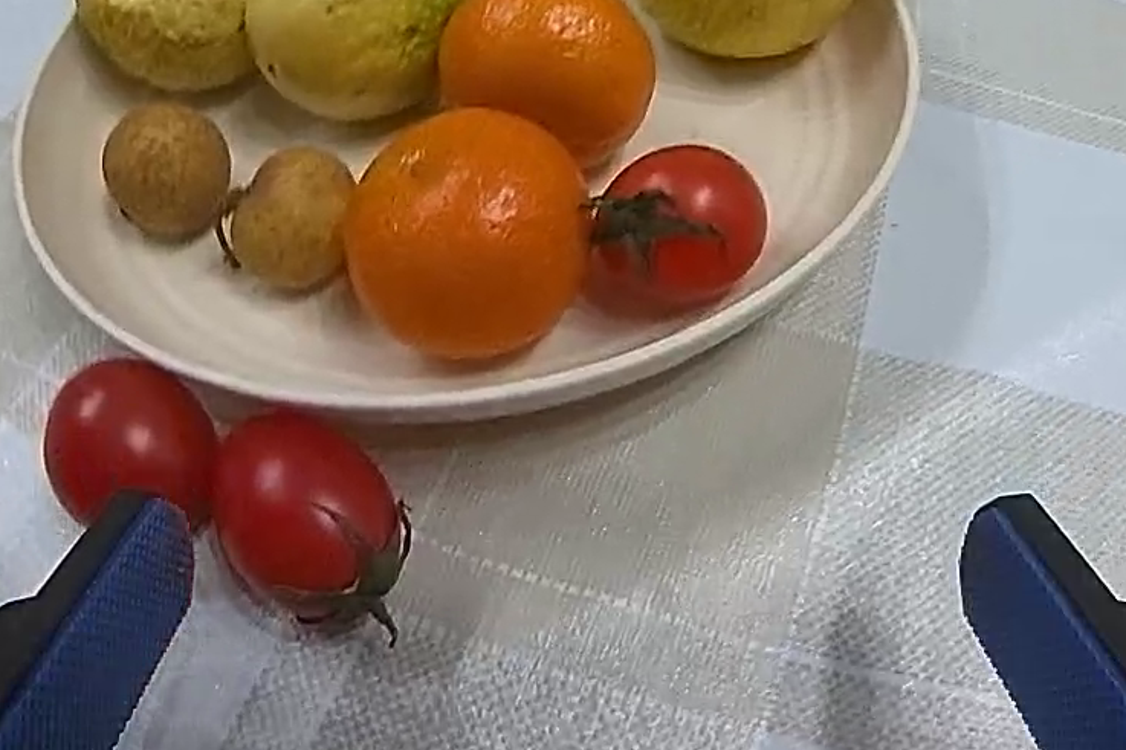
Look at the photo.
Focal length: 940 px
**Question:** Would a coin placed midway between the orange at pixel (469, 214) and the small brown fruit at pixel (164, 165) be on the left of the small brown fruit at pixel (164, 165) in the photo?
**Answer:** no

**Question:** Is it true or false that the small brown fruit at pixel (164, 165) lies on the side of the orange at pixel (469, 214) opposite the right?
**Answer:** true

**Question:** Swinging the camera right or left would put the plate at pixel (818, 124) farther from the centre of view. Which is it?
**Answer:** left

